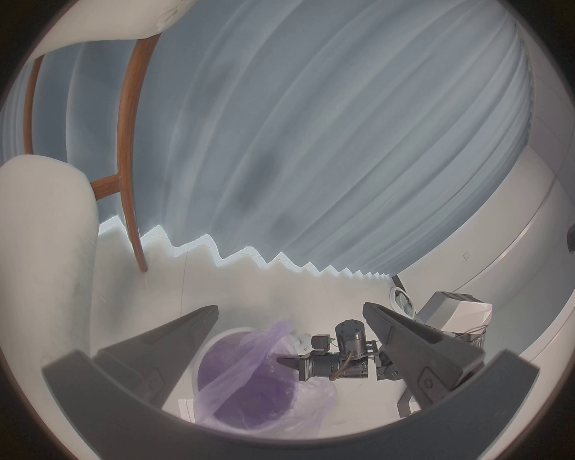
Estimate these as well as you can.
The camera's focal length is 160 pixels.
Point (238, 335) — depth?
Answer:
~30.4 cm
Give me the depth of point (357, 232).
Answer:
~77.9 cm
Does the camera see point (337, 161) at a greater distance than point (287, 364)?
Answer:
Yep
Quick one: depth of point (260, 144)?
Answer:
~39.9 cm
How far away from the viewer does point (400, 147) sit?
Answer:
~43.3 cm
